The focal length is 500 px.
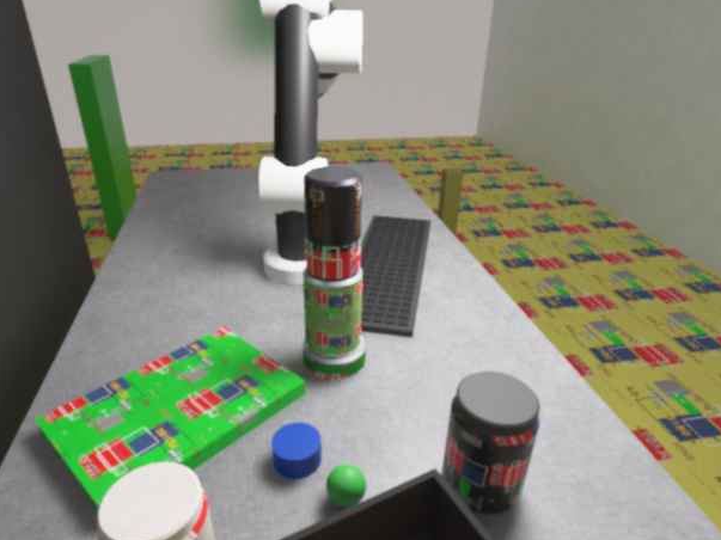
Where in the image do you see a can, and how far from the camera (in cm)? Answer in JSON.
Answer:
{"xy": [332, 221], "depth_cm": 55.8}

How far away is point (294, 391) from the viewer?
0.616m

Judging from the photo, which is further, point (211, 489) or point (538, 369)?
point (538, 369)

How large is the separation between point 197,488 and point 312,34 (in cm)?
67.5

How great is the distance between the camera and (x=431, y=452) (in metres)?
0.557

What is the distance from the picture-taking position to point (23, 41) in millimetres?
1182

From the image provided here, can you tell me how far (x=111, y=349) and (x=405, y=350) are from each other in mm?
414

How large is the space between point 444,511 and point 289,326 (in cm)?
39.5

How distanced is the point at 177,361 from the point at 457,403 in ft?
1.234

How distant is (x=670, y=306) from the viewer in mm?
2288

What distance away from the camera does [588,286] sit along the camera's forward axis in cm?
243.7

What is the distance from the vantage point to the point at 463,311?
32.07 inches

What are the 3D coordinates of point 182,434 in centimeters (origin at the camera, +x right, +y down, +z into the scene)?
(-19.3, 17.8, 54.4)

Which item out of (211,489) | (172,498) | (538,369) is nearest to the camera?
(172,498)

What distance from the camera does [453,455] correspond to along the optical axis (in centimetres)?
48.0

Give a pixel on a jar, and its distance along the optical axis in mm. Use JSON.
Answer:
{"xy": [156, 517], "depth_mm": 351}

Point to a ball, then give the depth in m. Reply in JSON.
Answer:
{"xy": [346, 485], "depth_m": 0.475}

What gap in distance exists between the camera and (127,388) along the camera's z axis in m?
0.605

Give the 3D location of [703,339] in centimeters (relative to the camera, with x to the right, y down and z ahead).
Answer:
(140.2, 28.6, 206.2)
